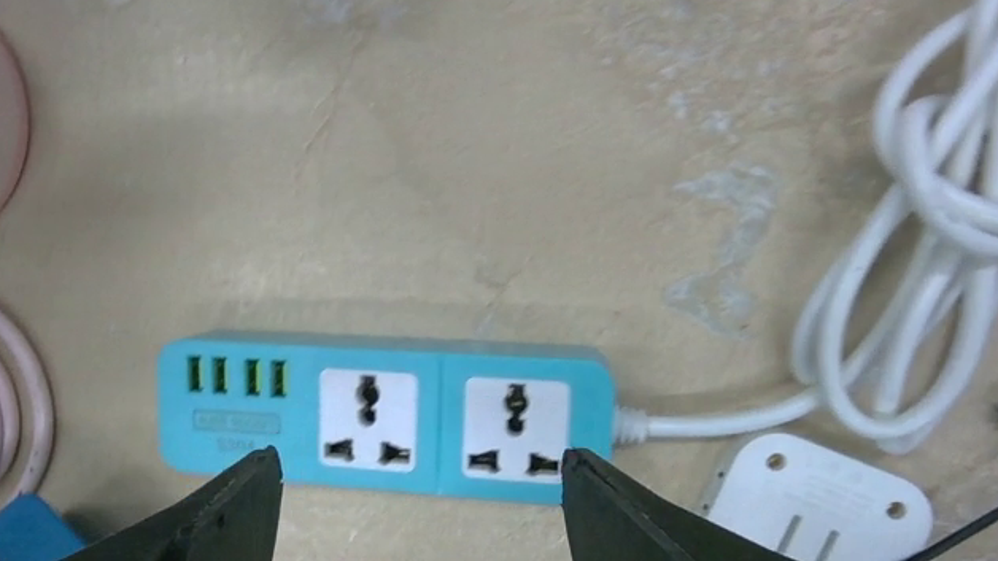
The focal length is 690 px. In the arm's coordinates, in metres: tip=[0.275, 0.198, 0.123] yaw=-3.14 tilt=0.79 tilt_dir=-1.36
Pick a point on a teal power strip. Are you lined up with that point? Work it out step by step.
Teal power strip: at (444, 417)
Where the gripper would land, going straight down: (474, 423)
Error right in the image ≈ -0.010 m
Error up in the image ≈ 0.002 m
Image right, in the arm's axes = (cos(yaw), sin(yaw)) = (cos(-3.14), sin(-3.14)) = (-1.000, -0.002)
Image up, in the arm's axes = (-sin(yaw), cos(yaw)) = (0.002, -1.000)
Move = error right × image right + error up × image up = -0.010 × (-1.000, -0.002) + 0.002 × (0.002, -1.000) = (0.010, -0.002) m
Target = tip + move = (0.275, 0.198) + (0.010, -0.002) = (0.285, 0.196) m
Distance to move = √(0.010² + (-0.002)²) = 0.010 m
Lined up (within 0.02 m)? 0.010 < 0.02, so yes
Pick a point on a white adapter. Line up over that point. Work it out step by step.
White adapter: at (827, 510)
Where the gripper would land, going straight down: (474, 423)
Error right in the image ≈ 0.114 m
Error up in the image ≈ -0.028 m
Image right, in the arm's axes = (cos(yaw), sin(yaw)) = (cos(-3.14), sin(-3.14)) = (-1.000, -0.002)
Image up, in the arm's axes = (-sin(yaw), cos(yaw)) = (0.002, -1.000)
Move = error right × image right + error up × image up = 0.114 × (-1.000, -0.002) + (-0.028) × (0.002, -1.000) = (-0.114, 0.028) m
Target = tip + move = (0.275, 0.198) + (-0.114, 0.028) = (0.161, 0.226) m
Distance to move = √((-0.114)² + 0.028²) = 0.117 m
Lined up before the move (within 0.02 m)? 0.117 ≥ 0.02, so no
